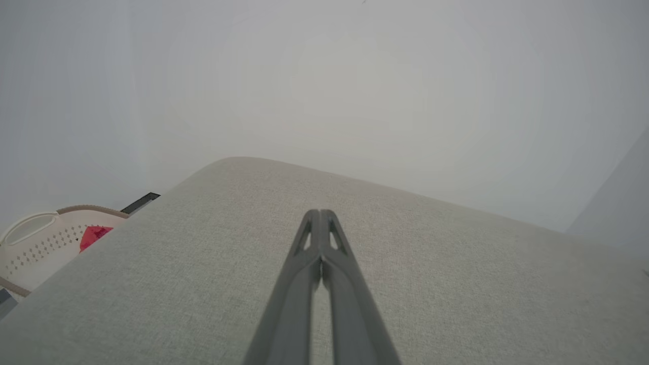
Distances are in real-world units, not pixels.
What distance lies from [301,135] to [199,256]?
0.484m

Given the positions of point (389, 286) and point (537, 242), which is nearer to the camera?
point (389, 286)

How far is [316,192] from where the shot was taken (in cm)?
39.2

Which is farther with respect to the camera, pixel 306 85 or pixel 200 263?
pixel 306 85

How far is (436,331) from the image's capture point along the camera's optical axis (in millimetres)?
223

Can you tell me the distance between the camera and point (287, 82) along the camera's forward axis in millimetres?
639

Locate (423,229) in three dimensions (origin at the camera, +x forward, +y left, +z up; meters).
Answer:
(0.339, -0.137, -0.073)

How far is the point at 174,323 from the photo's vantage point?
0.676 ft

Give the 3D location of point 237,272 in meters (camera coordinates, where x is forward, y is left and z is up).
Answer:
(0.253, 0.087, -0.099)

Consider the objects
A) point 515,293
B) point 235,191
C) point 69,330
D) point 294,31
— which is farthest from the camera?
point 294,31

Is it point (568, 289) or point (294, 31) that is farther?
point (294, 31)

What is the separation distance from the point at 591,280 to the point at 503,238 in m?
0.111

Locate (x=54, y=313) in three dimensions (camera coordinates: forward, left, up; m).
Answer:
(0.200, 0.234, -0.120)

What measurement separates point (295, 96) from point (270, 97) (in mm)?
68

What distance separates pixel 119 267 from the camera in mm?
246

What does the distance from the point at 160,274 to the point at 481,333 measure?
0.314 m

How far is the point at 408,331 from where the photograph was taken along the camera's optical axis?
22.0 centimetres

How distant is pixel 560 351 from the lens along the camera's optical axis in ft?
0.710

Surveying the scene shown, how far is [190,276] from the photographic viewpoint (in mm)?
244

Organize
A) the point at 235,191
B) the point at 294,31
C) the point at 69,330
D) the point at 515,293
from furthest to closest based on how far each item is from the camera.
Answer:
the point at 294,31 → the point at 235,191 → the point at 515,293 → the point at 69,330

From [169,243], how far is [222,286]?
92mm

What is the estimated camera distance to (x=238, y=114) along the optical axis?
0.698 m

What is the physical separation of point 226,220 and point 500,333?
1.048ft
